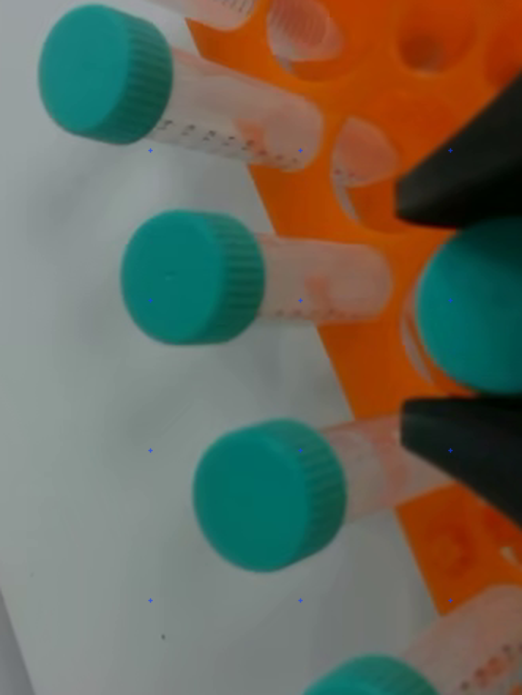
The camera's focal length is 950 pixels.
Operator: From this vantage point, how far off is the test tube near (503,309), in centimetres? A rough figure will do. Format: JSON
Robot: {"estimate_cm": 10}
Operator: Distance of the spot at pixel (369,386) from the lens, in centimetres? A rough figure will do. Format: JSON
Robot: {"estimate_cm": 20}
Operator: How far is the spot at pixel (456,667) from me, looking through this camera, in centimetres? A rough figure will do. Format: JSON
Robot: {"estimate_cm": 15}
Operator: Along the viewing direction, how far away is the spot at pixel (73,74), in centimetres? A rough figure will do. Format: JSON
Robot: {"estimate_cm": 16}
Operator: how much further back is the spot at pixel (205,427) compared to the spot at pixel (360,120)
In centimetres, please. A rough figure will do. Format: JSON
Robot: {"estimate_cm": 8}
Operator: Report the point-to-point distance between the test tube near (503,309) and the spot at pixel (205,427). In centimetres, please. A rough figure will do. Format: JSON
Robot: {"estimate_cm": 20}
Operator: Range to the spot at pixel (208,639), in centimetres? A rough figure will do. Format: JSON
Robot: {"estimate_cm": 30}
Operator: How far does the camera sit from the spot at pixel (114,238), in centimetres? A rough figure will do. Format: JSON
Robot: {"estimate_cm": 31}
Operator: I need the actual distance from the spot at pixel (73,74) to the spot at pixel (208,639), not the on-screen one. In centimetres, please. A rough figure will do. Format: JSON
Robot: {"estimate_cm": 19}
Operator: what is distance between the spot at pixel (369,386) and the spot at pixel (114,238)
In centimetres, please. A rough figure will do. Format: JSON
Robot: {"estimate_cm": 14}
